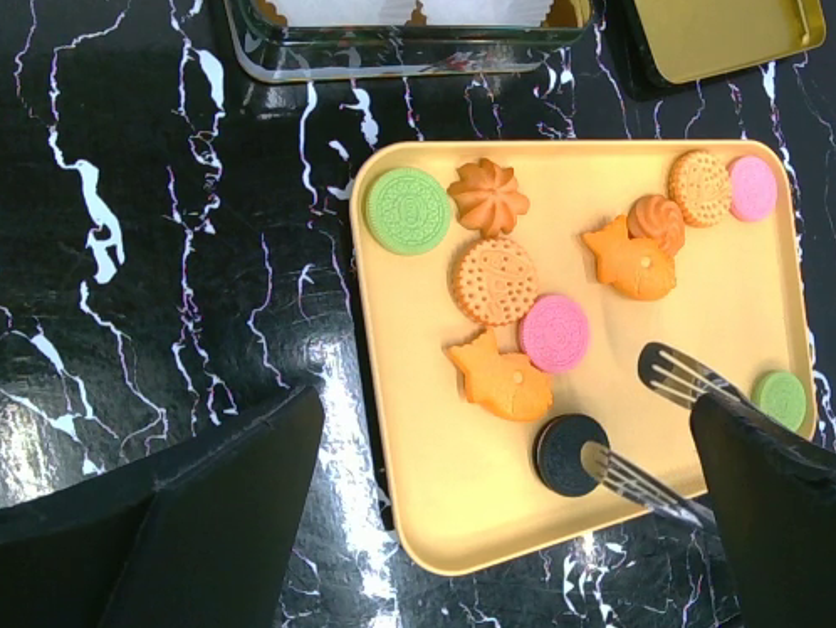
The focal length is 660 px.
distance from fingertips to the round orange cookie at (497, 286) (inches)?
8.0 in
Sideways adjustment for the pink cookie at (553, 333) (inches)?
right 0.8 in
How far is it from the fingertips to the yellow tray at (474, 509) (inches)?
8.5 in
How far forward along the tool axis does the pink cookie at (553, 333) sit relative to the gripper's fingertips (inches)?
5.9 in
